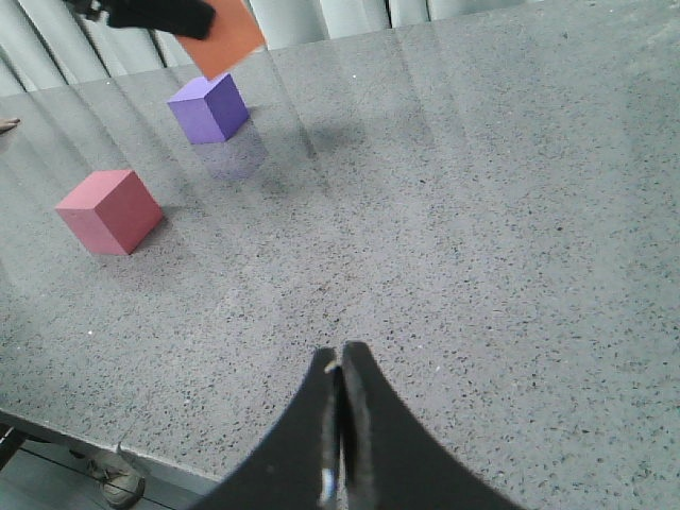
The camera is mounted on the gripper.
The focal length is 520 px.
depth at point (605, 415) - 24.0 cm
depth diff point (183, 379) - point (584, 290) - 6.2 cm
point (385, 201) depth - 43.2 cm
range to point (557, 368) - 26.6 cm
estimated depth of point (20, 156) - 96.2 cm
